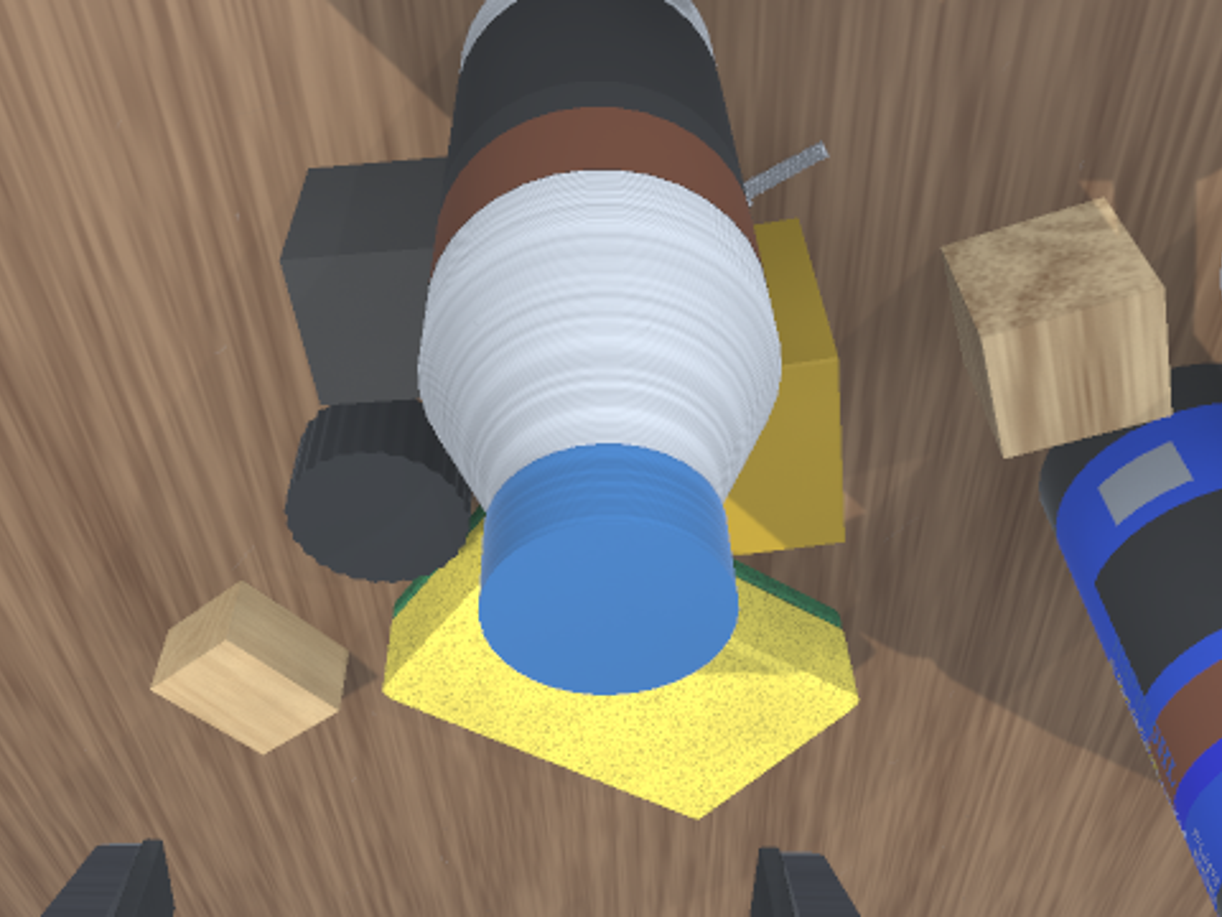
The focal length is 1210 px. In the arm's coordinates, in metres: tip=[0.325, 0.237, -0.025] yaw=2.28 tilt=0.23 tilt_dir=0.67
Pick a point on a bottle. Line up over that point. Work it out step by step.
Bottle: pixel (596, 337)
Going straight down, the gripper lands at: (487, 491)
Offset right in the picture ≈ 0.014 m
Offset up in the picture ≈ 0.035 m
Picture right, in the arm's axes = (cos(yaw), sin(yaw)) = (cos(2.28), sin(2.28)) = (-0.651, 0.759)
Picture up, in the arm's axes = (-sin(yaw), cos(yaw)) = (-0.759, -0.651)
Move = offset right × picture right + offset up × picture up = 0.014 × (-0.651, 0.759) + 0.035 × (-0.759, -0.651) = (-0.036, -0.012) m
Target = tip + move = (0.325, 0.237) + (-0.036, -0.012) = (0.289, 0.225) m
Length of the move = √((-0.036)² + (-0.012)²) = 0.038 m
Lined up before the move (within 0.02 m)? 0.038 ≥ 0.02, so no
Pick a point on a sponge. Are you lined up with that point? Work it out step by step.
Sponge: pixel (632, 734)
Going straight down, the gripper lands at: (487, 491)
Offset right in the picture ≈ 0.036 m
Offset up in the picture ≈ -0.160 m
Picture right, in the arm's axes = (cos(yaw), sin(yaw)) = (cos(2.28), sin(2.28)) = (-0.651, 0.759)
Picture up, in the arm's axes = (-sin(yaw), cos(yaw)) = (-0.759, -0.651)
Move = offset right × picture right + offset up × picture up = 0.036 × (-0.651, 0.759) + (-0.160) × (-0.759, -0.651) = (0.098, 0.131) m
Target = tip + move = (0.325, 0.237) + (0.098, 0.131) = (0.423, 0.368) m
Length of the move = √(0.098² + 0.131²) = 0.164 m
Lined up (within 0.02 m)? 0.164 ≥ 0.02, so no
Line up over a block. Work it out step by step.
Block: pixel (250, 668)
Going straight down, the gripper lands at: (487, 491)
Offset right in the picture ≈ -0.072 m
Offset up in the picture ≈ -0.147 m
Picture right, in the arm's axes = (cos(yaw), sin(yaw)) = (cos(2.28), sin(2.28)) = (-0.651, 0.759)
Picture up, in the arm's axes = (-sin(yaw), cos(yaw)) = (-0.759, -0.651)
Move = offset right × picture right + offset up × picture up = -0.072 × (-0.651, 0.759) + (-0.147) × (-0.759, -0.651) = (0.158, 0.041) m
Target = tip + move = (0.325, 0.237) + (0.158, 0.041) = (0.483, 0.278) m
Length of the move = √(0.158² + 0.041²) = 0.163 m
Lined up before the move (within 0.02 m)? 0.163 ≥ 0.02, so no
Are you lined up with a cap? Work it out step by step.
Cap: pixel (378, 492)
Going straight down, the gripper lands at: (487, 491)
Offset right in the picture ≈ -0.032 m
Offset up in the picture ≈ -0.078 m
Picture right, in the arm's axes = (cos(yaw), sin(yaw)) = (cos(2.28), sin(2.28)) = (-0.651, 0.759)
Picture up, in the arm's axes = (-sin(yaw), cos(yaw)) = (-0.759, -0.651)
Move = offset right × picture right + offset up × picture up = -0.032 × (-0.651, 0.759) + (-0.078) × (-0.759, -0.651) = (0.080, 0.026) m
Target = tip + move = (0.325, 0.237) + (0.080, 0.026) = (0.405, 0.263) m
Length of the move = √(0.080² + 0.026²) = 0.084 m
Lined up (within 0.02 m)? 0.084 ≥ 0.02, so no
